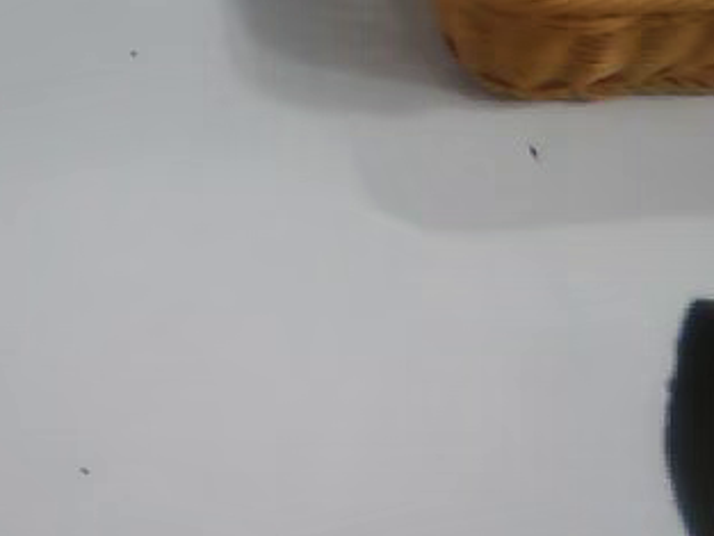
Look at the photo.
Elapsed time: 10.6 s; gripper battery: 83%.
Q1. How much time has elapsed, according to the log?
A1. The elapsed time is 10.6 s.

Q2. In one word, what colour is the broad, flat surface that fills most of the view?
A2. White

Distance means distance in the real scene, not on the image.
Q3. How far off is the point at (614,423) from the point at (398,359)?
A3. Measured in 3D, the distance from the point at (398,359) to the point at (614,423) is 7.5cm.

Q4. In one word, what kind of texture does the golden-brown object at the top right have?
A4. Woven

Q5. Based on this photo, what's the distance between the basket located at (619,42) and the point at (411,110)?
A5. The direct distance between the basket located at (619,42) and the point at (411,110) works out to 8.7cm.

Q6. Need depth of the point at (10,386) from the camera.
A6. Looking through the camera, the point at (10,386) is about 38.8cm away.

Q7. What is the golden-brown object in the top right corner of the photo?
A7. It is a basket.

